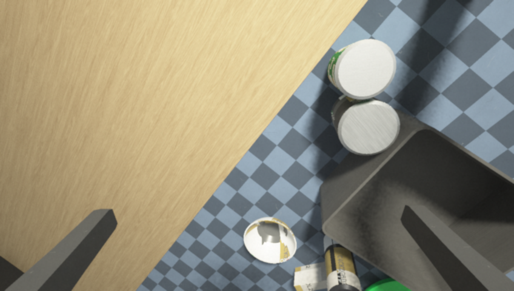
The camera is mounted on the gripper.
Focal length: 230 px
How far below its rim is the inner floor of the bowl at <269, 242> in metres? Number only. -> 0.05
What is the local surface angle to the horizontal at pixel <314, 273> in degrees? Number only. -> 90
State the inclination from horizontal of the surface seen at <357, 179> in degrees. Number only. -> 90
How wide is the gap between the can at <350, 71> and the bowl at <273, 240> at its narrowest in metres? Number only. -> 0.27
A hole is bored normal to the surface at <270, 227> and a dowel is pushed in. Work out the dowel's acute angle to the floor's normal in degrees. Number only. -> 0
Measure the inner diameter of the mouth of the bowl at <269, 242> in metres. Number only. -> 0.10
